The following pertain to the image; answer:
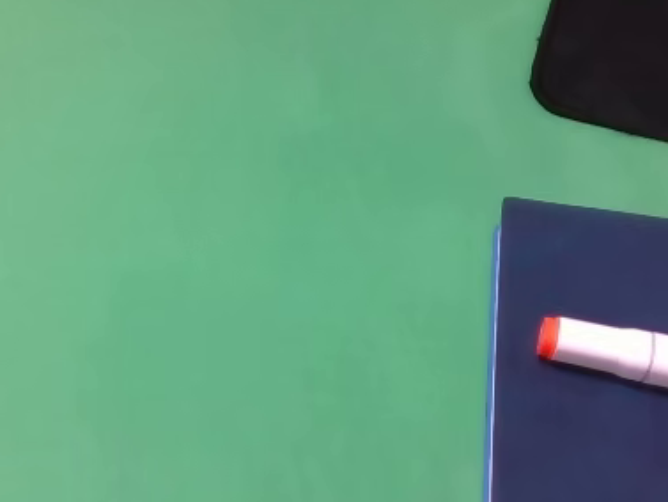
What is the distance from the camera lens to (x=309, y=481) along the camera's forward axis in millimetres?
371

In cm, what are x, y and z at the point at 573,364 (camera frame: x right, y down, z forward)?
(8.6, 4.1, 39.2)

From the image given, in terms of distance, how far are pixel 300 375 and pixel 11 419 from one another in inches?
4.11

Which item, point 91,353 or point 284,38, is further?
point 284,38

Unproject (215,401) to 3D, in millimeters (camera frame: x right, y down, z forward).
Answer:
(-43, 54, 385)

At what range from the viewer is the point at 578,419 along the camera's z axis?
382mm

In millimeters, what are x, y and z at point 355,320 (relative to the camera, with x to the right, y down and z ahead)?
(8, 26, 408)

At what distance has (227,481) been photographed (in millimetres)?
369

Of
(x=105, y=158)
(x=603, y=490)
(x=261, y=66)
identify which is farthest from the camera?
(x=261, y=66)

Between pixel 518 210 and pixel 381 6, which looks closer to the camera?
pixel 518 210

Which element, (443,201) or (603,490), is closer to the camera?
(603,490)

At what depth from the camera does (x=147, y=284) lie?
0.410m

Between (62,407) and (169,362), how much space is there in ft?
0.135

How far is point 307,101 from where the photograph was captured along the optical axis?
46.6 cm

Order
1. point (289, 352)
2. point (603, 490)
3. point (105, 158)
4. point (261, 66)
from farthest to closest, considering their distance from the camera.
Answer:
point (261, 66)
point (105, 158)
point (289, 352)
point (603, 490)

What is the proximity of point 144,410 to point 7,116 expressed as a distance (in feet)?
0.493

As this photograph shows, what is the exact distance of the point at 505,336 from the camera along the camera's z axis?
0.397 m

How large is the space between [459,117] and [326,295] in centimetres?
10.7

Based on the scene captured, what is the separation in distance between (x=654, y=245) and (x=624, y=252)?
1.2 centimetres

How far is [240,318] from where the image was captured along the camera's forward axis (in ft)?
1.328

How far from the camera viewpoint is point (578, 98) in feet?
1.563

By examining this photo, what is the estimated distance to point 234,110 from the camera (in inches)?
18.11

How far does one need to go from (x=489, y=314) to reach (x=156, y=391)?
0.129m
